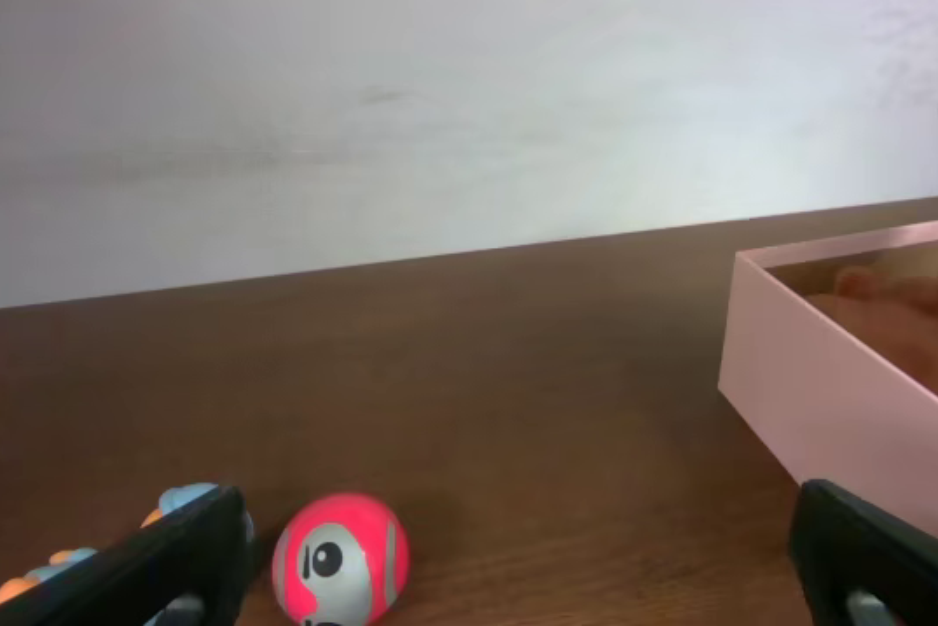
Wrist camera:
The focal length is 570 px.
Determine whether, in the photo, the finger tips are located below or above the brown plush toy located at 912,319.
The finger tips appear below the brown plush toy located at 912,319 in the photo.
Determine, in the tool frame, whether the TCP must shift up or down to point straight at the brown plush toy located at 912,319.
It's down.
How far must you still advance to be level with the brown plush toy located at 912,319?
Close to 201 millimetres.
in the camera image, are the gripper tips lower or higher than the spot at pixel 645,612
In the camera image, the gripper tips appear higher than the spot at pixel 645,612.
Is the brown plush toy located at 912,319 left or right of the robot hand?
Right!
